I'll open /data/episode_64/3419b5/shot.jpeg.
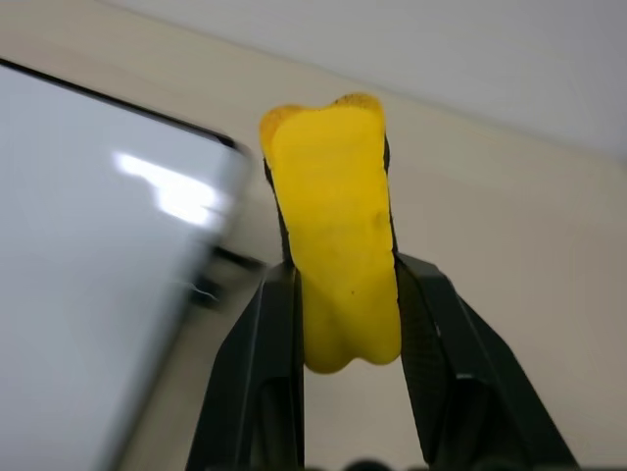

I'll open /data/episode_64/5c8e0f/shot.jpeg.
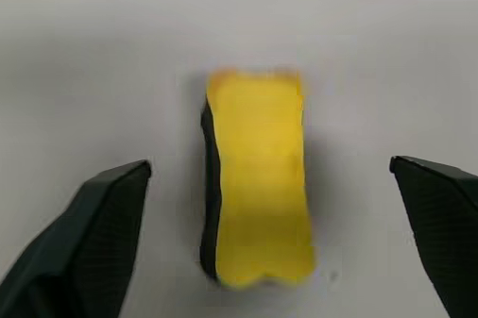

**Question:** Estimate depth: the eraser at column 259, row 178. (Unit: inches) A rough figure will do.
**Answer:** 5 inches

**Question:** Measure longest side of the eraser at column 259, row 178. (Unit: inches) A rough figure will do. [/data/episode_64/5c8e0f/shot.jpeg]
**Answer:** 3 inches

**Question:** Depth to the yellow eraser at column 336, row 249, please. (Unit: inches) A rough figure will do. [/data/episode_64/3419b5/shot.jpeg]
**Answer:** 4 inches

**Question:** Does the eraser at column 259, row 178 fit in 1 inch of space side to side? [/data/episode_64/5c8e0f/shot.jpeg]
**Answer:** nope

